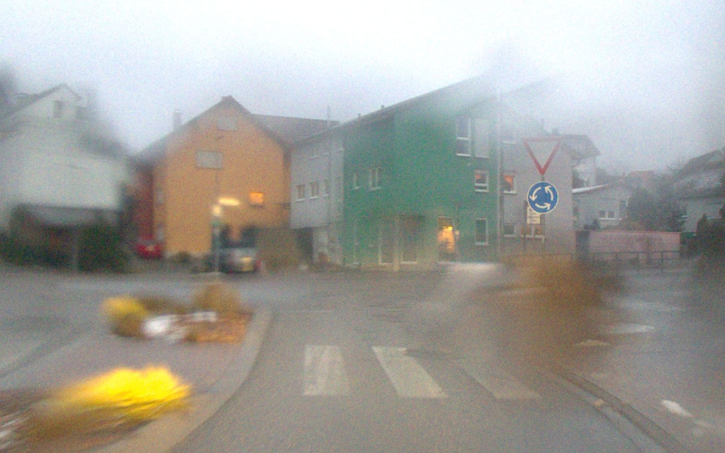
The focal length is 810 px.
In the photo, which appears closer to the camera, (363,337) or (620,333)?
(620,333)

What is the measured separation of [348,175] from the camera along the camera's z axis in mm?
47804

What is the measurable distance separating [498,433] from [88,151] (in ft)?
132

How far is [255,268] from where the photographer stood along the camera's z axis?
130ft

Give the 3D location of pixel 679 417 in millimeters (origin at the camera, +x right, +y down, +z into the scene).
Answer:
(2854, 1637, 7215)

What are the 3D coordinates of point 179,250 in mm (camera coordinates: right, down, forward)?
(-12924, 1653, 57483)

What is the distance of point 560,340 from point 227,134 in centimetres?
4926

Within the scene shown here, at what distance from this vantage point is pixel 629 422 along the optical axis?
7.22 metres

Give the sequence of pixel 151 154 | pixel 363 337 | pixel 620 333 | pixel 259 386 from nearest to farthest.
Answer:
1. pixel 259 386
2. pixel 620 333
3. pixel 363 337
4. pixel 151 154

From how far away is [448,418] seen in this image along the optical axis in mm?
7280

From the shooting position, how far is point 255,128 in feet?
197

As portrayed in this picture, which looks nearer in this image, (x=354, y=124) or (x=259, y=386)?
(x=259, y=386)

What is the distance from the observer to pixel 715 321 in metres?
15.6

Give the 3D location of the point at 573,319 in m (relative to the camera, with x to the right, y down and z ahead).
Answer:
(3.47, 1.46, 13.24)

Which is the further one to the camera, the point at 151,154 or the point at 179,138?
the point at 151,154

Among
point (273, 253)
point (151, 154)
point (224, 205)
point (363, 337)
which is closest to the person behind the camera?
point (363, 337)

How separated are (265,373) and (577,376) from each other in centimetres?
364

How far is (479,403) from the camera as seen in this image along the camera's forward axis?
26.0ft

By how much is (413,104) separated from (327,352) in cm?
3368

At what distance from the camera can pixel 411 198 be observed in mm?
43504

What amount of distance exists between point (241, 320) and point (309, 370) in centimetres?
433

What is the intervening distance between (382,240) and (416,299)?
72.5ft

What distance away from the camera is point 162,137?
57.3 meters
